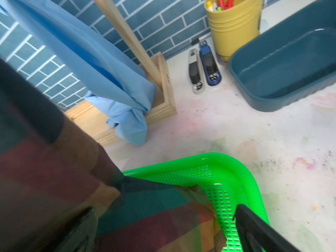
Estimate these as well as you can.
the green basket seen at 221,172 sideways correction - right by 11.3 cm
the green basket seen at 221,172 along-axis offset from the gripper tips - 15.4 cm
